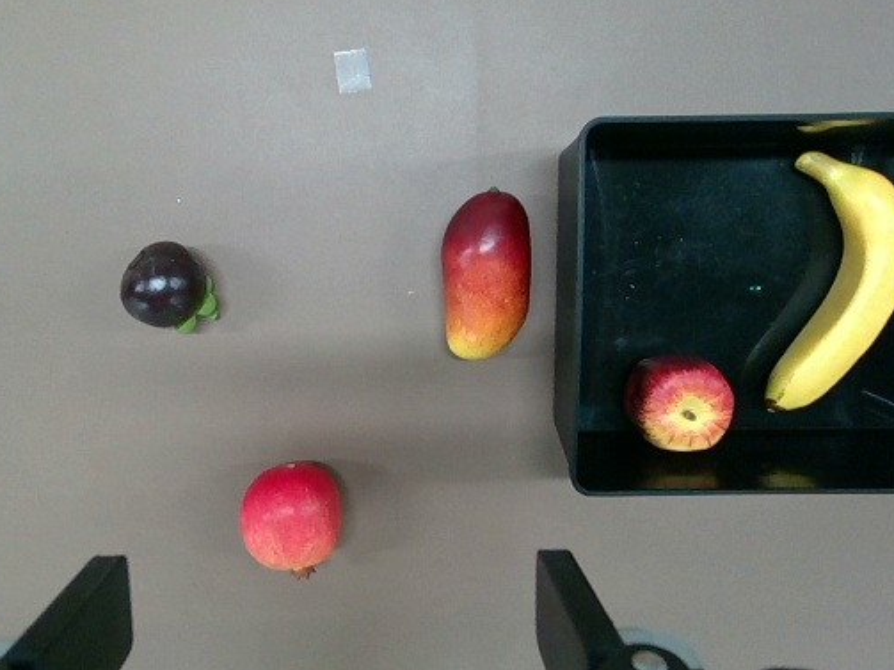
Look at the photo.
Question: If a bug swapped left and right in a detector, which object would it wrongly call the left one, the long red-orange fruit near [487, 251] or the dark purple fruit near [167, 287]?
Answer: the long red-orange fruit

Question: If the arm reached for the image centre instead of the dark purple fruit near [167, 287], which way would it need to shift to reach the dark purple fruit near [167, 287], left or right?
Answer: left

